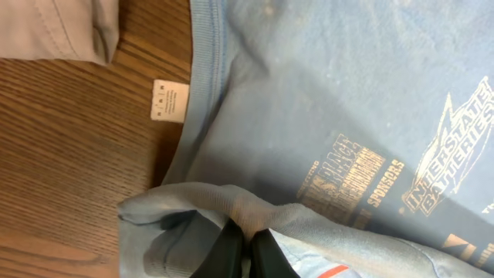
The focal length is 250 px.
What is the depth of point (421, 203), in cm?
22.6
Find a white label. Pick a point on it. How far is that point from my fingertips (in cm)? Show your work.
Where the fingertips would meet: pixel (245, 228), depth ~ 9.5 cm
White label: pixel (167, 100), depth ~ 16.8 cm
Forward = object depth - fingertip depth = 16.8 - 9.5 = 7.3 cm
Right of the fingertips ~ -5.3 cm
Down from the fingertips ~ -6.0 cm
Straight-line distance = sqrt(forward**2 + right**2 + down**2) = sqrt(7.3**2 + (-5.3)**2 + (-6.0)**2) = 10.8 cm
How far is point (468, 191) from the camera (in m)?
0.231
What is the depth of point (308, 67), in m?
0.178
